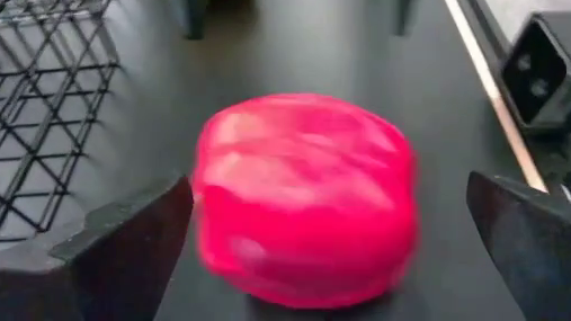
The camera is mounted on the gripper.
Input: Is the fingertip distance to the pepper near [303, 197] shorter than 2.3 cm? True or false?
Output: true
